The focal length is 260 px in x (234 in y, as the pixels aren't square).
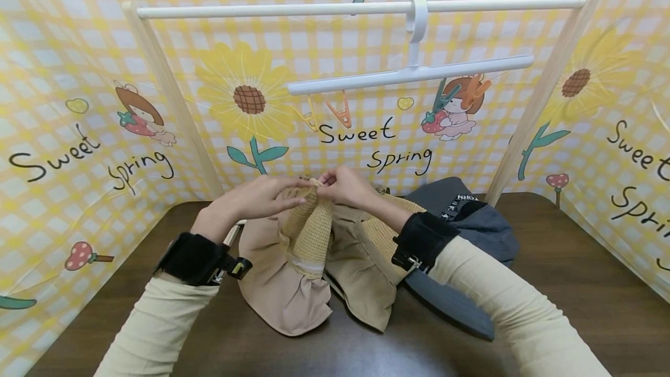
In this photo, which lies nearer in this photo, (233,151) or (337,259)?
(337,259)

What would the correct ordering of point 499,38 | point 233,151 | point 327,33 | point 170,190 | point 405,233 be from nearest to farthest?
1. point 405,233
2. point 327,33
3. point 499,38
4. point 233,151
5. point 170,190

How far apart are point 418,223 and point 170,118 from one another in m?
0.490

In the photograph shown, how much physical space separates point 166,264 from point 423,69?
1.432 feet

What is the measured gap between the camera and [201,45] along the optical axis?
40.7 cm

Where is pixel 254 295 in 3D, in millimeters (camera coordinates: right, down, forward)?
(-161, 209, 450)

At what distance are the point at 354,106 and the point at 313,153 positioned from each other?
5.79 inches

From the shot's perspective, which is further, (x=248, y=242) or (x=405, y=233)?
(x=248, y=242)

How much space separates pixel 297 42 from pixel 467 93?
0.289 metres

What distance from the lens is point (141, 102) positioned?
0.467 m

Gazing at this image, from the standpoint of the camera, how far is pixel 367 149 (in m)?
0.573

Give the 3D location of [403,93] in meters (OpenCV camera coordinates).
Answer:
(0.112, -0.200, 0.487)

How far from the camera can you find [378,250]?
47.5 centimetres

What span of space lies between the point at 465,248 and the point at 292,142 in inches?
15.62

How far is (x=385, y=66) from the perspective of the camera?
0.440 meters

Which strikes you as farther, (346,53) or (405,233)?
(346,53)

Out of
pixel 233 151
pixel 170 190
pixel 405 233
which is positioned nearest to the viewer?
pixel 405 233

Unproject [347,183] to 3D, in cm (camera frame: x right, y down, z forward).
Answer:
(0.3, -0.8, 36.9)

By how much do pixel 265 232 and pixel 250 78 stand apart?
32.3 cm

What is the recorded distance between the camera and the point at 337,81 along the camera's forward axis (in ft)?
1.229

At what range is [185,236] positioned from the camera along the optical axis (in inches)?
11.26

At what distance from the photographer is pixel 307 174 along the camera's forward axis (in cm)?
60.5

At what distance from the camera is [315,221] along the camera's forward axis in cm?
40.9
